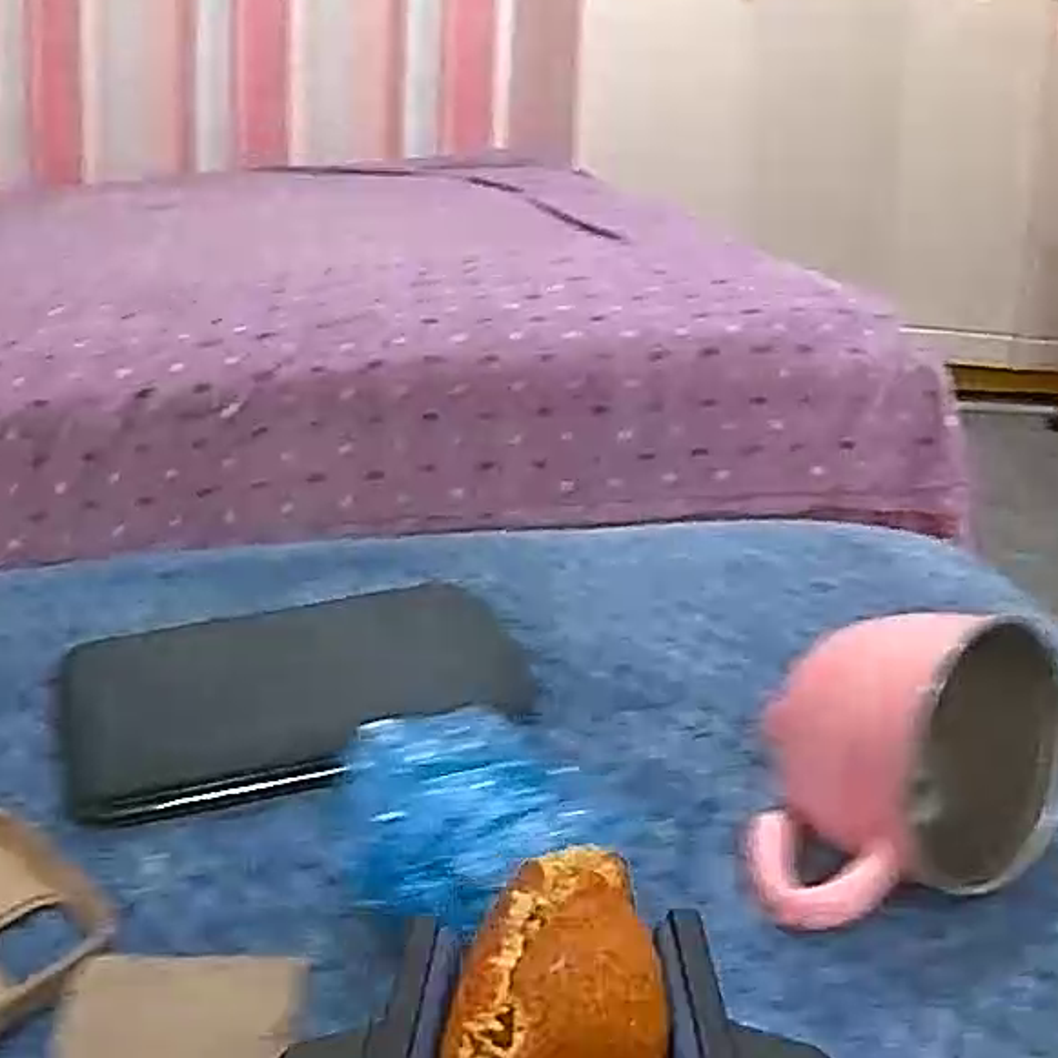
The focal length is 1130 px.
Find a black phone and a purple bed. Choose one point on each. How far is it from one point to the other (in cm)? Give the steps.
Black phone: pixel (288, 692), depth ≈ 35.2 cm
Purple bed: pixel (115, 372), depth ≈ 88.8 cm
Gap across the image ≈ 39.2 cm
Depth gap = 88.8 - 35.2 = 53.6 cm
Straight-line distance = √(gap across the image² + depth gap²) = √(39.2² + 53.6²) = 66.4 cm
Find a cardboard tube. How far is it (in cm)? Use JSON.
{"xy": [170, 1047], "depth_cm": 22.1}
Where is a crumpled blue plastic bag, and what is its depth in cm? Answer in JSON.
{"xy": [441, 811], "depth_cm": 26.9}
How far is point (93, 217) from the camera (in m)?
1.600
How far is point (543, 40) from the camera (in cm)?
227.6
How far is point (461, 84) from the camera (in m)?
2.559
